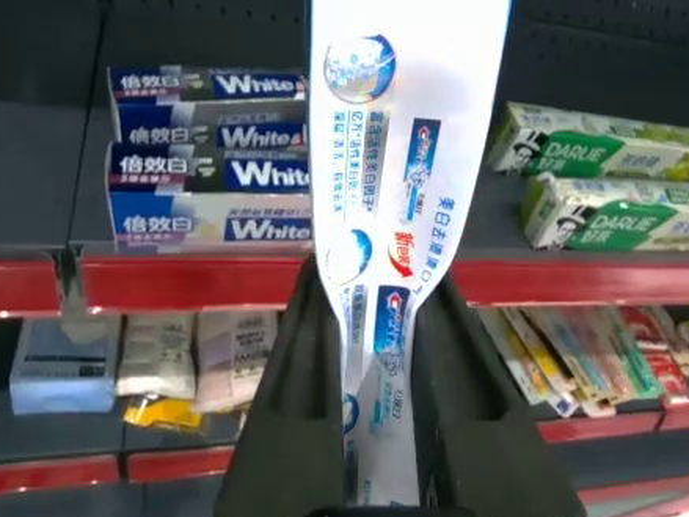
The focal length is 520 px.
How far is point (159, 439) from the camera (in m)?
0.689
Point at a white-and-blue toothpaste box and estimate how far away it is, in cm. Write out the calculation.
Pixel: (200, 198)
Endpoints: (208, 146), (208, 250)
Apparent size = 250 - 146 = 104 px
Actual size ~ 6.6 cm
Distance = focal length * actual size / apparent size = 520 * 6.6 / 104 = 33.0 cm
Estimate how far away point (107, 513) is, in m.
0.977
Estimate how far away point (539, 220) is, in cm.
41.8
